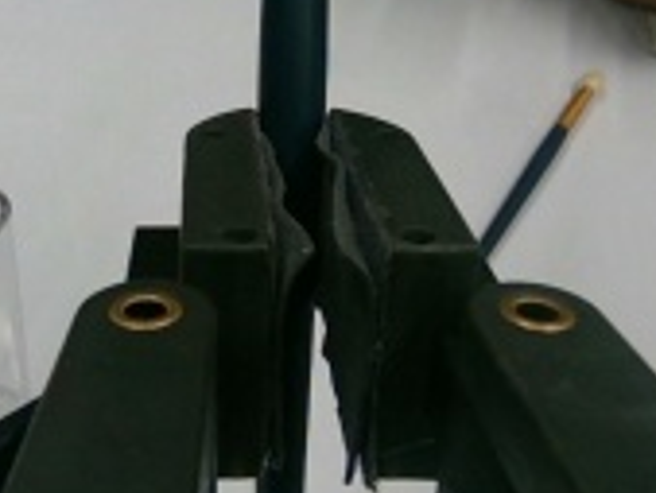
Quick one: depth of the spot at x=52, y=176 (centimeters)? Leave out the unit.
30.2

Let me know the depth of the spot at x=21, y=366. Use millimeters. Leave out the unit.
219

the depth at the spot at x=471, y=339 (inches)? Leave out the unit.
3.1

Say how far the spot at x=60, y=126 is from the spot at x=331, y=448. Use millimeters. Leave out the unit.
166

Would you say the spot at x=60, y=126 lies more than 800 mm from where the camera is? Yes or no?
no

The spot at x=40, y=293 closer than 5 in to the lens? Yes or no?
no

